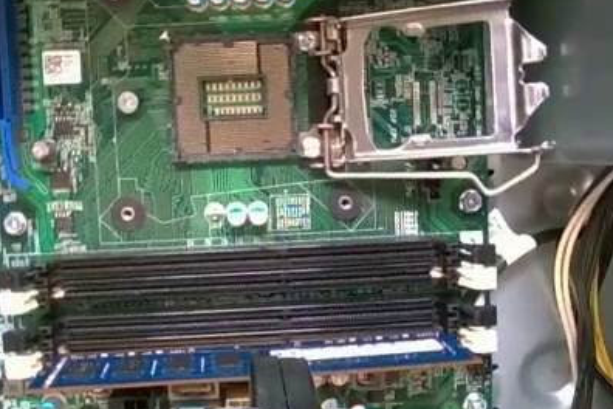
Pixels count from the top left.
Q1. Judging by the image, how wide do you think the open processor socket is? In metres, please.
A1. 0.039 meters.

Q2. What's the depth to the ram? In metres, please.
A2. 0.190 meters.

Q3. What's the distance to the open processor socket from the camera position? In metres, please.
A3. 0.208 meters.

